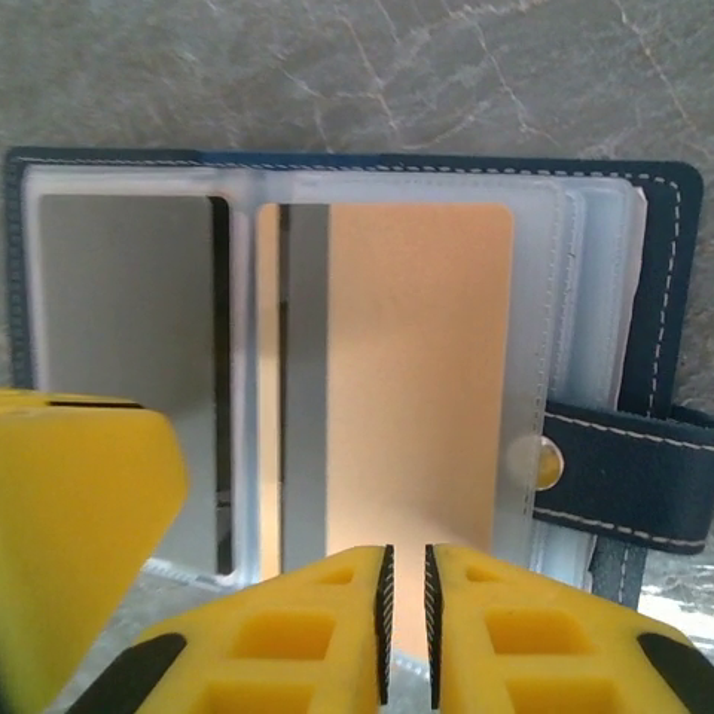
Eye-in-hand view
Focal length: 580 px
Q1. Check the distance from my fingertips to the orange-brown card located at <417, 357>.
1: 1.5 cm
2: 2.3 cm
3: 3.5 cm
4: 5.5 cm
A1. 3

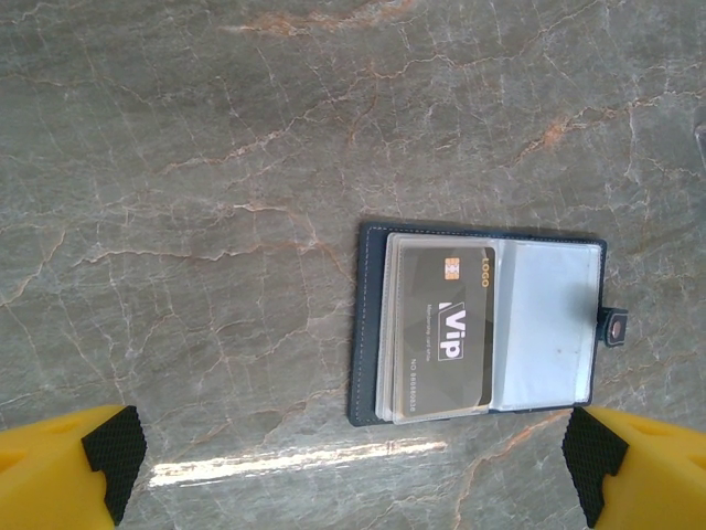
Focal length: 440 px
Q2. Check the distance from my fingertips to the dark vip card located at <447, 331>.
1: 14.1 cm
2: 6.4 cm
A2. 1

